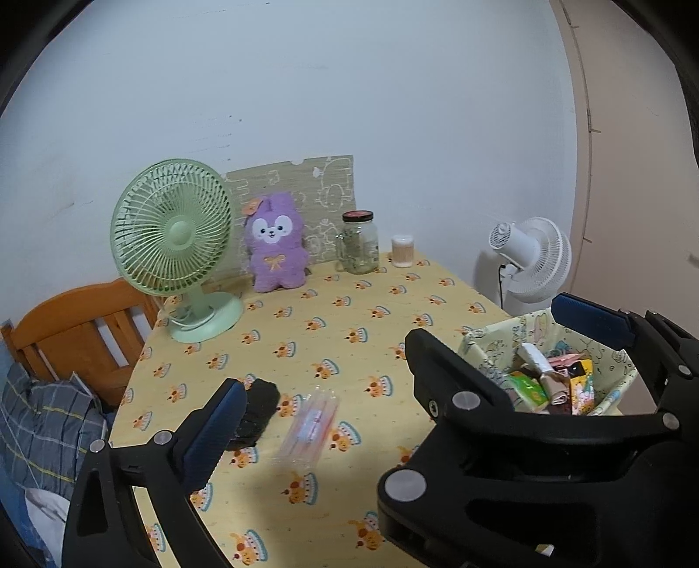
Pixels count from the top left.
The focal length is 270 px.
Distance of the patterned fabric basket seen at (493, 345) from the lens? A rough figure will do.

It's roughly 0.27 meters from the lens.

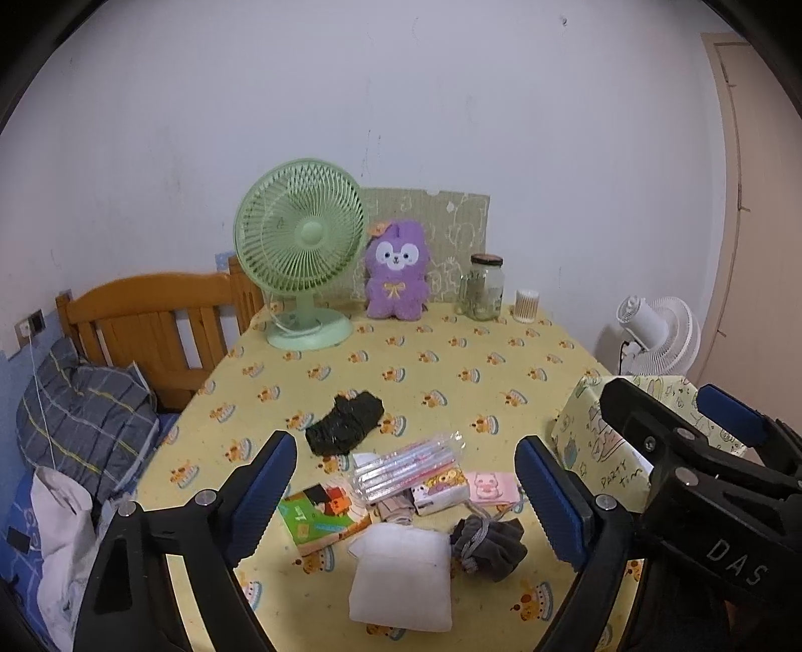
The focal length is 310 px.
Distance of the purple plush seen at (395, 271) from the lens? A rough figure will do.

It's roughly 0.62 meters from the lens.

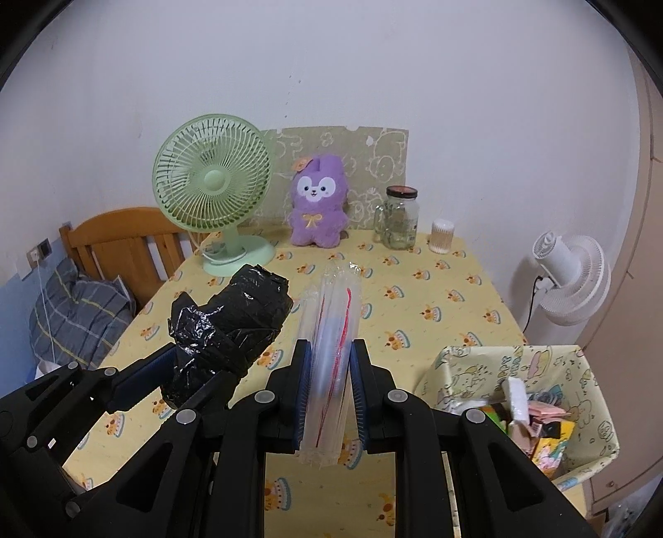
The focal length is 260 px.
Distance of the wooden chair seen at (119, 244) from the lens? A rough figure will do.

It's roughly 0.72 meters from the lens.

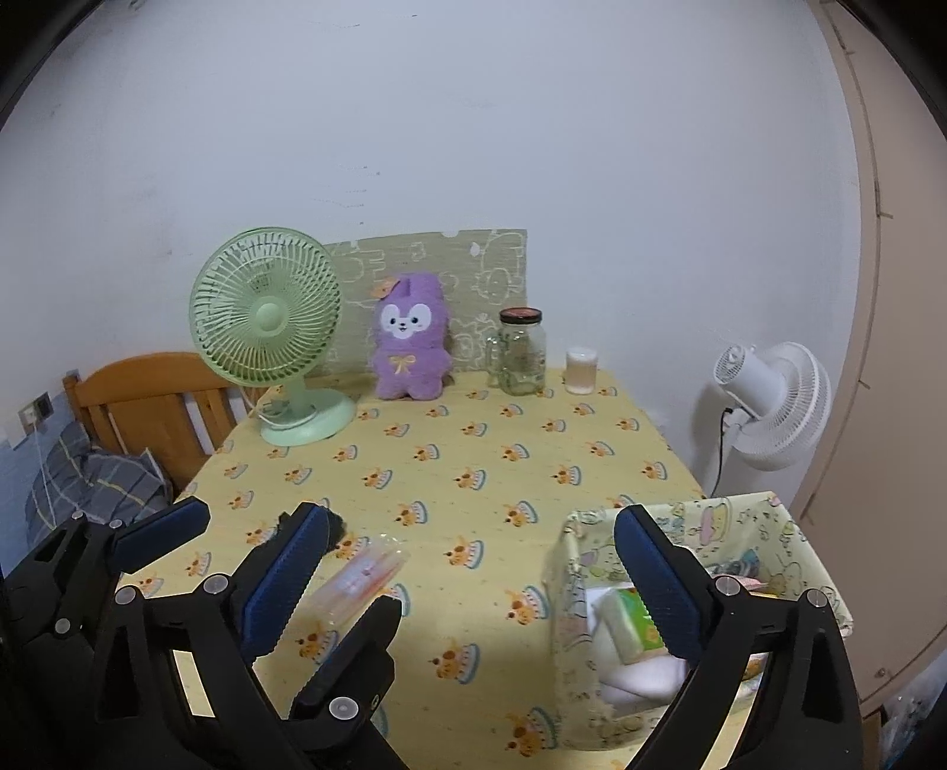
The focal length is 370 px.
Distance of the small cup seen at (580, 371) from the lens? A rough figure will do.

It's roughly 0.60 meters from the lens.

